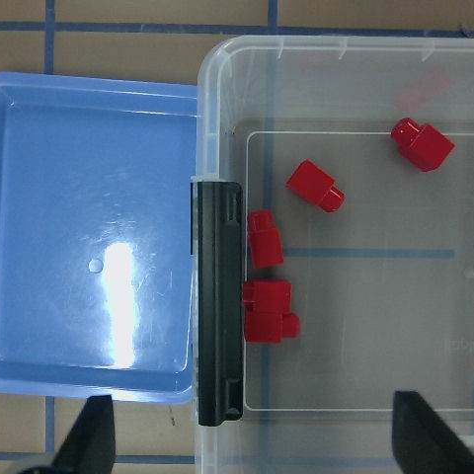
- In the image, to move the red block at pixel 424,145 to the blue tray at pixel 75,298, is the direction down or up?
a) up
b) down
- b
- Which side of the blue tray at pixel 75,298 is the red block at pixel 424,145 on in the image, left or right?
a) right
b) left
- a
